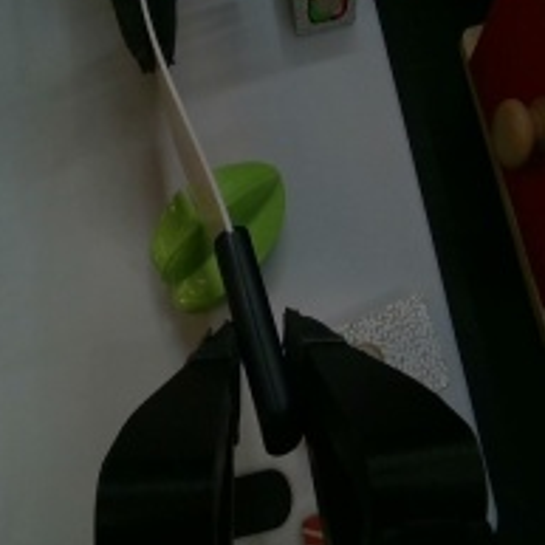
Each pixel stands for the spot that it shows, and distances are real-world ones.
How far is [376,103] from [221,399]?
0.727ft

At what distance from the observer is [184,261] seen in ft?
0.772

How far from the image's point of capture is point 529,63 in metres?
0.226

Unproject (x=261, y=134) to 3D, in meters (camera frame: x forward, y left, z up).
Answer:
(0.272, 0.007, 0.064)

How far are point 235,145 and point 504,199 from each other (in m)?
0.162

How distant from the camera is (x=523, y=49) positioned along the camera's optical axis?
9.00 inches

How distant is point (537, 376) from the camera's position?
0.246 m

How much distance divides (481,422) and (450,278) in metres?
0.060

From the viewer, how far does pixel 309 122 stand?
27.2cm

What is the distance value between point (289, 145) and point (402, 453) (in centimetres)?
21.2

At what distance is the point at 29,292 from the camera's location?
26.4cm

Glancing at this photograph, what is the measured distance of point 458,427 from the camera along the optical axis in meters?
0.077

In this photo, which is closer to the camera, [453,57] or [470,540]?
[470,540]

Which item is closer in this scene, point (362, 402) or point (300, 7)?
point (362, 402)

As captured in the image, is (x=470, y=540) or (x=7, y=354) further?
(x=7, y=354)

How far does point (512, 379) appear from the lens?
0.246 m

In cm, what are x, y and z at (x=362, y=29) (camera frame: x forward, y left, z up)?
(28.5, -5.7, 11.6)

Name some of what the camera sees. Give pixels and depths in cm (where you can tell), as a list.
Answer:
- white cutting board (60, 280): 26.4 cm
- black knife handle (252, 323): 11.9 cm
- starfruit (258, 199)
